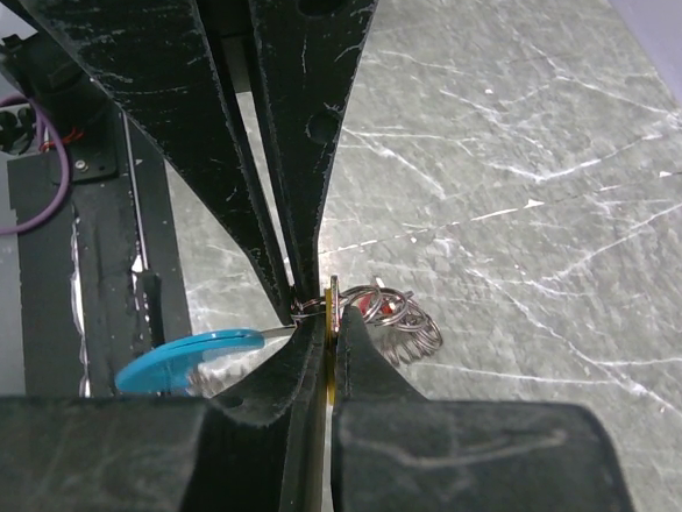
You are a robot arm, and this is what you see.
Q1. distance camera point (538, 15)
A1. 691 millimetres from the camera.

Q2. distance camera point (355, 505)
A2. 29 millimetres from the camera.

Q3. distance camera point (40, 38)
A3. 422 millimetres from the camera.

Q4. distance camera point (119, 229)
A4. 502 millimetres from the camera.

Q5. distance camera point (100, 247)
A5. 491 millimetres from the camera.

